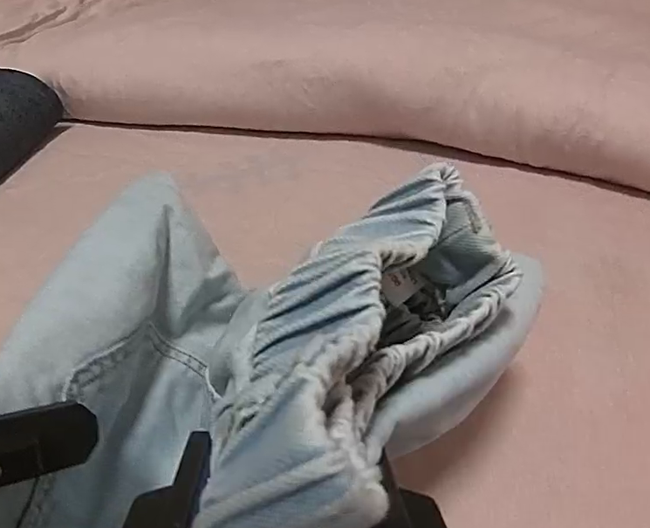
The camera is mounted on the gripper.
Give me the depth of the spot at x=283, y=101. Use cm. Format: JSON
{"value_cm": 42.3}
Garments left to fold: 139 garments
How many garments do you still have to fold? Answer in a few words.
139 garments
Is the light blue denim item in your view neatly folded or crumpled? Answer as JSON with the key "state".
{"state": "crumpled"}
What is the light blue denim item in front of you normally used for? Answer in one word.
Wearing
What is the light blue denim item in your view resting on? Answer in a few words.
A pink fabric surface
